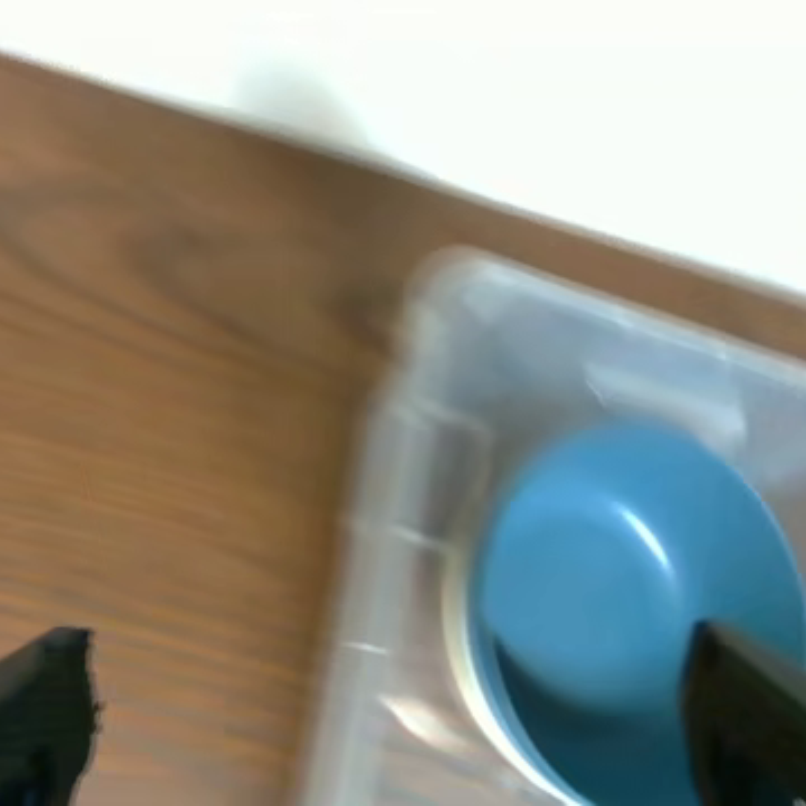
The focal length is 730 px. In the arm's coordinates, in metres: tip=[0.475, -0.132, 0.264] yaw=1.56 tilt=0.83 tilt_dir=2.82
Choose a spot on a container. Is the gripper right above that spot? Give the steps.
Container: at (533, 359)
Spot straight below the gripper: (182, 647)
Gap right in the image ≈ 0.131 m
Gap up in the image ≈ 0.122 m
Image right, in the arm's axes = (cos(yaw), sin(yaw)) = (cos(1.56), sin(1.56)) = (0.011, 1.000)
Image up, in the arm's axes = (-sin(yaw), cos(yaw)) = (-1.000, 0.011)
Move = gap right * image right + gap up * image up = 0.131 * (0.011, 1.000) + 0.122 * (-1.000, 0.011) = (-0.121, 0.132) m
Target = tip + move = (0.475, -0.132) + (-0.121, 0.132) = (0.354, 0.000) m
Length of the move = sqrt((-0.121)^2 + 0.132^2) = 0.179 m
Lined up (within 0.02 m)? 0.179 >= 0.02, so no
